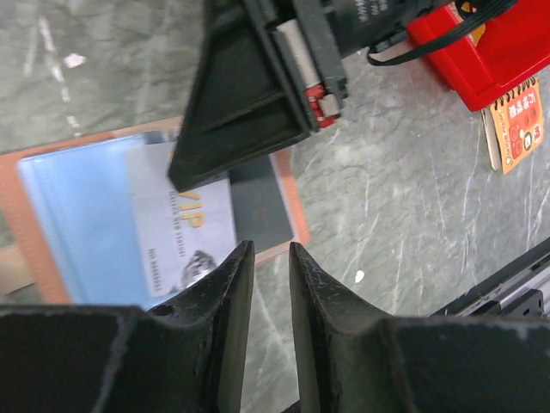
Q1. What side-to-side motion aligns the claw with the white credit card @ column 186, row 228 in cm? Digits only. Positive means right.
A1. -5.4

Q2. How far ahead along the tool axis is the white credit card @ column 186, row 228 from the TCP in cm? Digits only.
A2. 3.8

